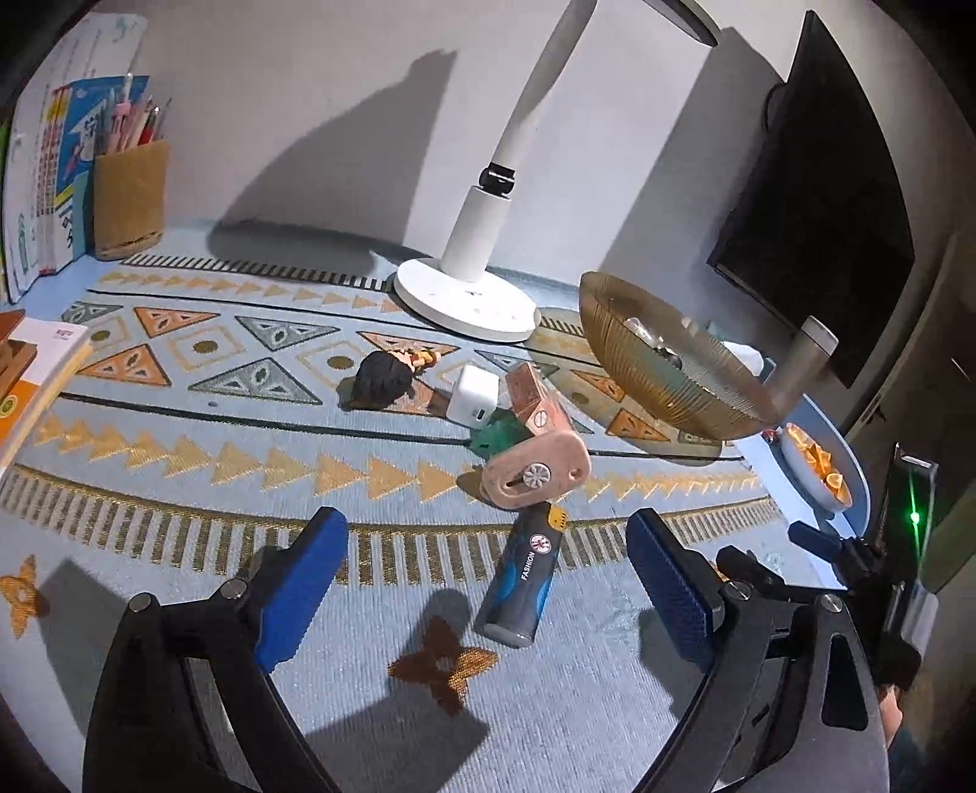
To shove the ribbed amber bowl at pixel [671, 365] toward the middle of the image, which side of it do you press on, right or left?
Answer:
right
Does nudging the pink rounded gadget on its left side, as the camera sees it, move it closer or farther, relative to the dark figurine?
Answer:
farther
If I pad the canvas so the ribbed amber bowl at pixel [671, 365] ends up centred, which side needs no padding, left or right?
Answer:
left
